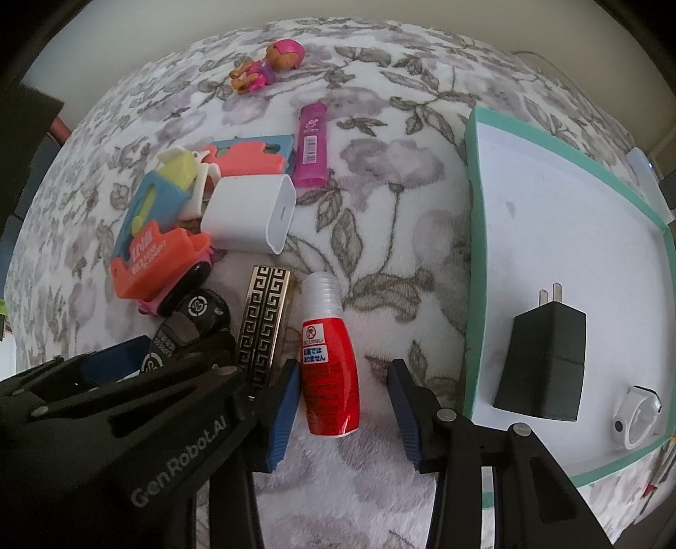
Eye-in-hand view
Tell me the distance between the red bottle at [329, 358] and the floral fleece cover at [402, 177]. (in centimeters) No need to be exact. My estimate is 12 cm.
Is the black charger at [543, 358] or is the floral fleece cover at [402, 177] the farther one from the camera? The floral fleece cover.
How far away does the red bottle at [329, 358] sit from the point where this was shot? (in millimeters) About 108 mm.
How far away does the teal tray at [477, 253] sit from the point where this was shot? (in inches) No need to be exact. Close to 5 in.
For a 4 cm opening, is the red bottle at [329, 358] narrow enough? yes
